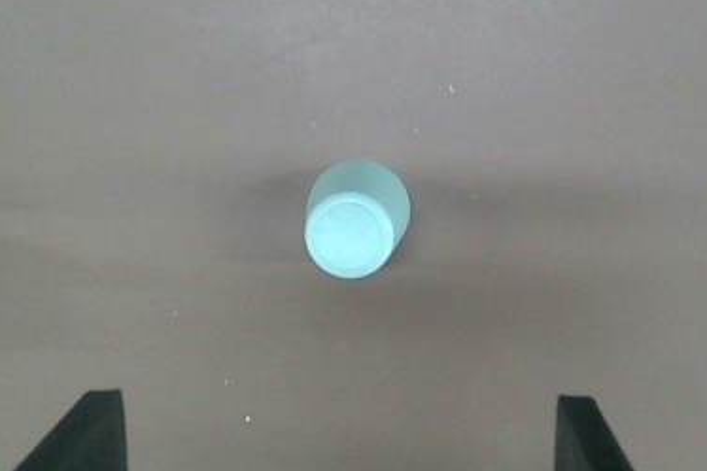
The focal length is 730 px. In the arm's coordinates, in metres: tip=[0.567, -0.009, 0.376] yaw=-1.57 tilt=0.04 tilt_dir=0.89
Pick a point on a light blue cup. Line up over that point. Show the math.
Light blue cup: at (360, 209)
Spot straight below the gripper: (389, 185)
Error right in the picture ~ -0.017 m
Error up in the picture ~ -0.007 m
Picture right, in the arm's axes = (cos(yaw), sin(yaw)) = (cos(-1.57), sin(-1.57)) = (0.001, -1.000)
Picture up, in the arm's axes = (-sin(yaw), cos(yaw)) = (1.000, 0.001)
Move = error right * picture right + error up * picture up = -0.017 * (0.001, -1.000) + (-0.007) * (1.000, 0.001) = (-0.007, 0.017) m
Goal = tip + move = (0.567, -0.009) + (-0.007, 0.017) = (0.560, 0.008) m
Length of the move = sqrt((-0.007)**2 + 0.017**2) = 0.018 m
Lined up to begin with (within 0.02 m)? 0.018 < 0.02, so yes
